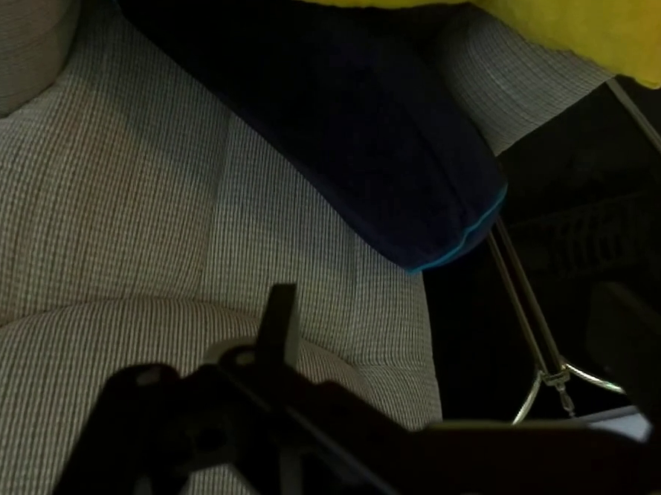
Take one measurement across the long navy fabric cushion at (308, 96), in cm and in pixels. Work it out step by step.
Real size ≈ 16.3 cm
Edge pixels: (267, 140), (380, 20)
Size in the image = √((380 - 267)² + (140 - 20)²) = 165 px
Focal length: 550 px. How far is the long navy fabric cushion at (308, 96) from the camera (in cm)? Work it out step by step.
Depth = focal length · real size / size in the image = 550 · 16.3 / 165 = 54.3 cm
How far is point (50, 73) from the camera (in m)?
0.522
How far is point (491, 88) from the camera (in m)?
0.592
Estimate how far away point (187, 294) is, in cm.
54.5
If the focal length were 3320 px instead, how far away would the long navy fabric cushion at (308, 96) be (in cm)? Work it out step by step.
Depth = focal length · real size / size in the image = 3320 · 16.3 / 165 = 328.0 cm
